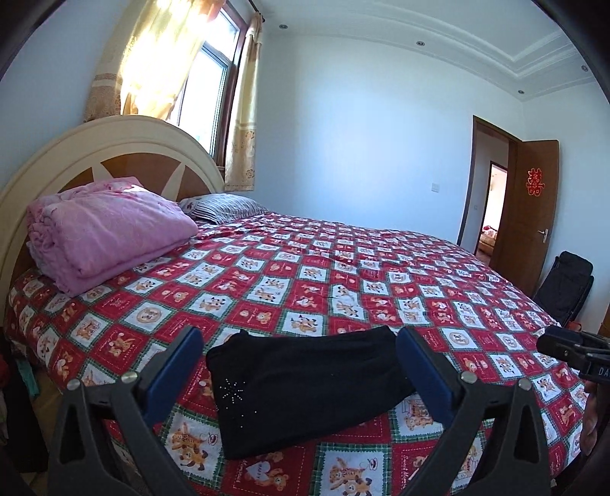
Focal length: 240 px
- Let me know the depth of the striped pillow. Measure in m. Leave out the unit.
= 1.239
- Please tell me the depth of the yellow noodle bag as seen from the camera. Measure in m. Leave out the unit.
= yellow noodle bag not found
- What's the depth of the folded pink quilt in this frame? Measure in m. Leave out the unit.
= 0.413
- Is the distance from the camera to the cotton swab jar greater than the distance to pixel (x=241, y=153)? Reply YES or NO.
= not found
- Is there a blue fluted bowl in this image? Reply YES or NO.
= NO
